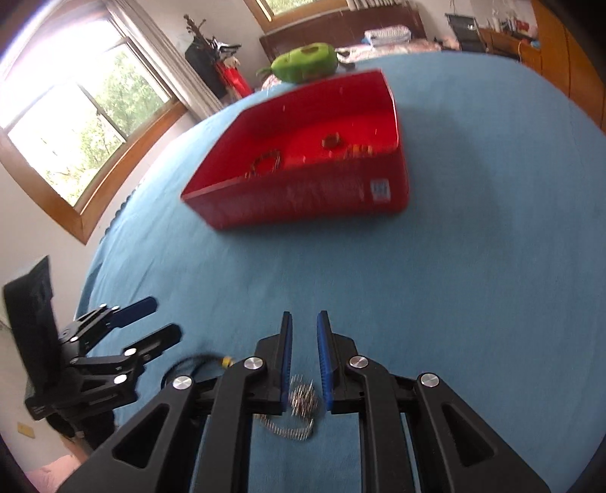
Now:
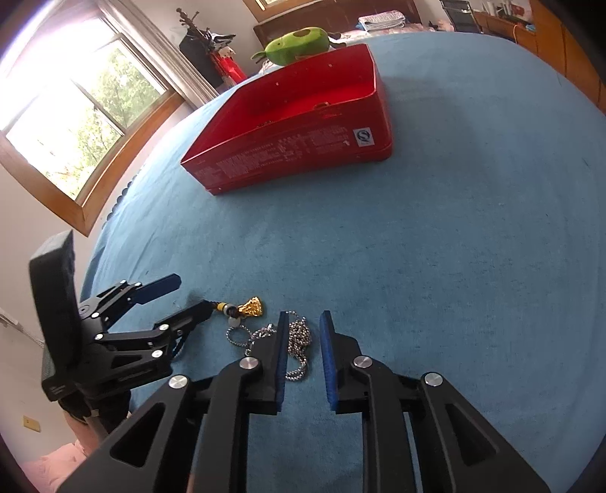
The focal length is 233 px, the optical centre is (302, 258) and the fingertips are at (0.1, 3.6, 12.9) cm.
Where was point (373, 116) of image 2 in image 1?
[393, 167]
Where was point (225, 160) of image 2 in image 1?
[227, 200]
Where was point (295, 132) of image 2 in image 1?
[306, 179]
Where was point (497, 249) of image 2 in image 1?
[506, 320]
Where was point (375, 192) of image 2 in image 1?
[388, 252]
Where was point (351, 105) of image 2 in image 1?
[371, 159]
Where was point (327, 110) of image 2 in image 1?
[344, 162]
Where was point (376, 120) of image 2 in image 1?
[395, 173]
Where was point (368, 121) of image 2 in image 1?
[386, 172]
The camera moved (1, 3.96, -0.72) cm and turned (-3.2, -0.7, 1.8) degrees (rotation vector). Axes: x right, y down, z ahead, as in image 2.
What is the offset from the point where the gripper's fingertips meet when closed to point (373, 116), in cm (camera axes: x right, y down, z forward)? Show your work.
Match in image 1: (393, 167)
Lens distortion: too large to triangulate
Estimated depth ≈ 16.1 cm
Right of the camera ≈ 5.9 cm
Down from the camera ≈ -11.8 cm
Offset = (right, down, depth) - fingertips = (5.9, -11.8, 16.1) - (0.1, 3.6, 12.9) = (5.8, -15.4, 3.2) cm
Would closing now pinch that exact spot? no
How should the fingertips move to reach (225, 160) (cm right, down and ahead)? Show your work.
Match in image 1: (227, 200)
Lens distortion: too large to triangulate
Estimated depth ≈ 23.9 cm
Right of the camera ≈ -8.9 cm
Down from the camera ≈ -11.2 cm
Offset = (right, down, depth) - fingertips = (-8.9, -11.2, 23.9) - (0.1, 3.6, 12.9) = (-9.0, -14.8, 11.0) cm
Would closing now pinch that exact spot? no
